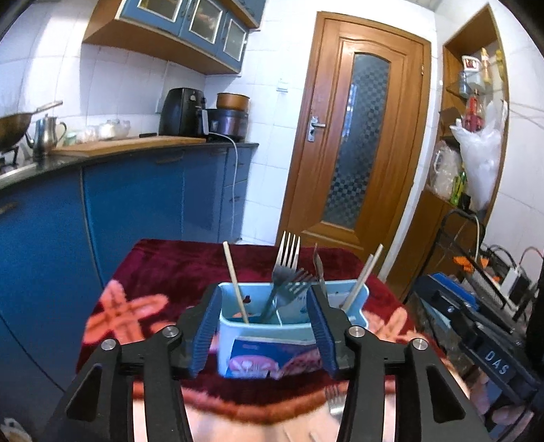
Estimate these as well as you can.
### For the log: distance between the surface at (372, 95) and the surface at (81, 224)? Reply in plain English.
~165.5cm

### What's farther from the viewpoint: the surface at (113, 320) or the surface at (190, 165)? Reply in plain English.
The surface at (190, 165), by depth.

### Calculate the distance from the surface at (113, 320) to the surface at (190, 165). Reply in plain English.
About 76.7cm.

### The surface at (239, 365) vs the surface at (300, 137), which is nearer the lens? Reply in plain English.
Closer: the surface at (239, 365)

